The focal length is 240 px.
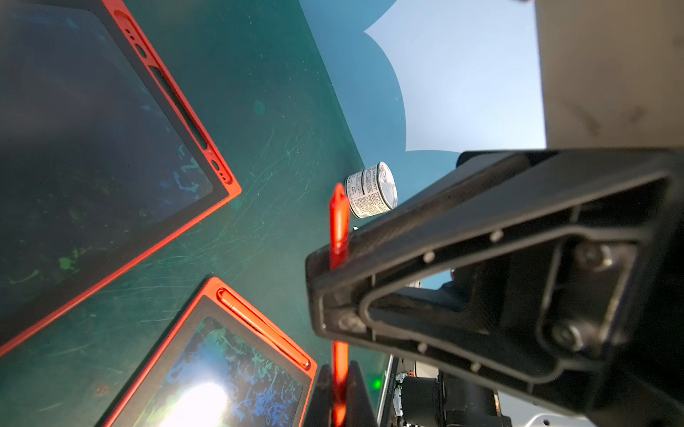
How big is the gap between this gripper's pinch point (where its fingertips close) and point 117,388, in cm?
12.2

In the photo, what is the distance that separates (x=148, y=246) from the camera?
0.147 m

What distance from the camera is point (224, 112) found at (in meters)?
0.215

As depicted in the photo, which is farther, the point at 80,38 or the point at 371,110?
the point at 371,110

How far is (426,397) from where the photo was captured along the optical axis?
0.345 metres

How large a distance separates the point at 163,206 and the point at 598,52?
208mm

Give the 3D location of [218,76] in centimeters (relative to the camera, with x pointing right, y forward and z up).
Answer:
(-10.8, 21.7, 13.1)

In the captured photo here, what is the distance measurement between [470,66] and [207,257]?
0.471 metres

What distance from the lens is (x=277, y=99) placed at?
283 mm

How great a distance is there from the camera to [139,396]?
13.0 centimetres

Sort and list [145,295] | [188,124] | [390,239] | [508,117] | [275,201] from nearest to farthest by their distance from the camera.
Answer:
[390,239] < [145,295] < [188,124] < [275,201] < [508,117]

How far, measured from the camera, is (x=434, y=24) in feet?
1.251

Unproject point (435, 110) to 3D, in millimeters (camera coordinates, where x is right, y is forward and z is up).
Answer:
(179, 437, 204)

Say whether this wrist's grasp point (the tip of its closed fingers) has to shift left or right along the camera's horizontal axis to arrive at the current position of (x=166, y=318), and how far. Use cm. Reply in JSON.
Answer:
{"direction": "left", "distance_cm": 10.6}

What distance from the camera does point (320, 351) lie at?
25.9cm

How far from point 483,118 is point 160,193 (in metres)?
0.489

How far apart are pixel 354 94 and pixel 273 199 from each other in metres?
0.306

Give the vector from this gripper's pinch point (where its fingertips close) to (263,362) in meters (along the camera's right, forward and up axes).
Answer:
(-0.062, 0.102, -0.051)

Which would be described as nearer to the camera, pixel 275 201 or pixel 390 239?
pixel 390 239

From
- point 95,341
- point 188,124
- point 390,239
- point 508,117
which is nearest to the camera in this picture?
point 390,239

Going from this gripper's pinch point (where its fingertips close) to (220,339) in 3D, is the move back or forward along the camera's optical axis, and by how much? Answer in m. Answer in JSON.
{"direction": "forward", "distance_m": 0.077}

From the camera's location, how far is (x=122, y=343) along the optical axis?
0.129 meters

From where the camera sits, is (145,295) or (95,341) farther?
(145,295)

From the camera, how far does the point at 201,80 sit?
0.201 metres

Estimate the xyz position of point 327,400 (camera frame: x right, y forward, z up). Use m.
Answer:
(-0.003, 0.073, -0.049)

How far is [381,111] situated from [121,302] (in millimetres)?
455

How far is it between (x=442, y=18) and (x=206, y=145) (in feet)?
1.346
